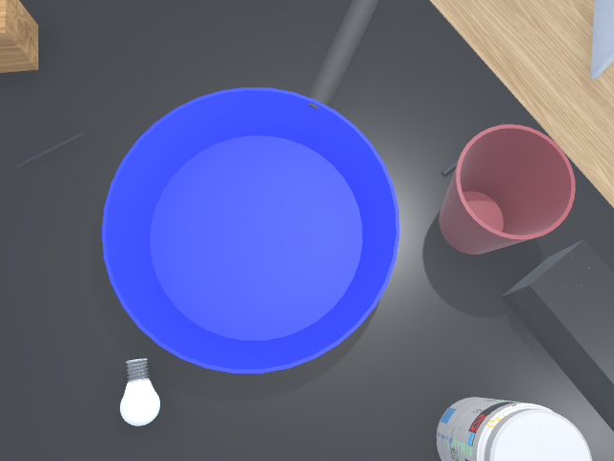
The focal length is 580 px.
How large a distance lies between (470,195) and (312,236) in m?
0.150

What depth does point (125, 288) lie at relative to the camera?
1.526 feet

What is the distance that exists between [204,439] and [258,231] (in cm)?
17.7

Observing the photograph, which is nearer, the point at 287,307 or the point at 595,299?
the point at 595,299

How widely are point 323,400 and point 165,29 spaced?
14.83 inches

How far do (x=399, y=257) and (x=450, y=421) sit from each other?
14.4 centimetres

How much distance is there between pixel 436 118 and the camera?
21.40 inches

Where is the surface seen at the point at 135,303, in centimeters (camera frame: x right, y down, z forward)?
(-13.5, 5.7, 46.5)

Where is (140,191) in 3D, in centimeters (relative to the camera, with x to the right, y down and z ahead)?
(-14.2, -3.3, 50.2)

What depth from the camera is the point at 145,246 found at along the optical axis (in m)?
0.504

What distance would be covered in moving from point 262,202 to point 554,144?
24.8 cm

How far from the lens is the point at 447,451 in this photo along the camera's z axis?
0.430m

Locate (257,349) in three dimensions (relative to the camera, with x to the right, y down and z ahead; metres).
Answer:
(-0.040, 0.097, 0.475)

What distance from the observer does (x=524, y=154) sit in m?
0.443

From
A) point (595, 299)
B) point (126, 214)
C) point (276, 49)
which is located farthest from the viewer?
point (276, 49)

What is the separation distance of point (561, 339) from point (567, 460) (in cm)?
13.2

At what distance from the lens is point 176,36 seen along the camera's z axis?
22.20 inches

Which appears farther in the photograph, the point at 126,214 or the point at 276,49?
the point at 276,49

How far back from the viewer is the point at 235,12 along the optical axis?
57.1 centimetres

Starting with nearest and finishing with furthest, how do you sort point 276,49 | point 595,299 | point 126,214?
point 595,299 < point 126,214 < point 276,49

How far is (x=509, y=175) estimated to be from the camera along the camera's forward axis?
47.6 cm

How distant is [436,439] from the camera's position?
465 millimetres
